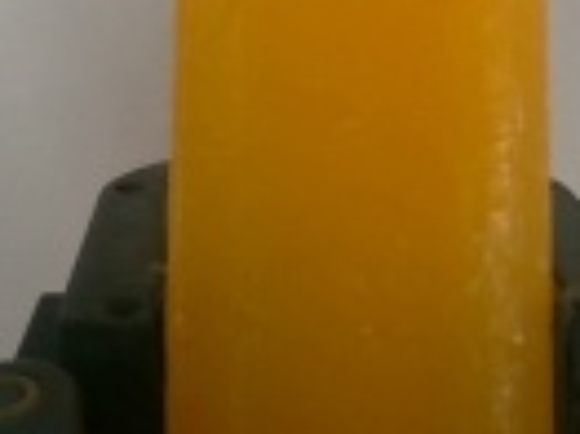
depth of the orange block at pixel x=360, y=188 -> Close to 2.5 in.
For the log: distance between the orange block at pixel x=360, y=188 and the point at x=436, y=365? -> They're about 0.5 in apart.
What is the true 3D distance from the point at x=99, y=422 to the point at x=343, y=188? -> The distance is about 1.1 in.
How far would I have to move to get from the point at x=449, y=414 to the point at x=573, y=378 in a straight line? -> Around 0.6 in, point to point.
Please compute the straight-line distance between the point at x=369, y=228 and the point at x=90, y=369. -> The distance is about 1.0 in.
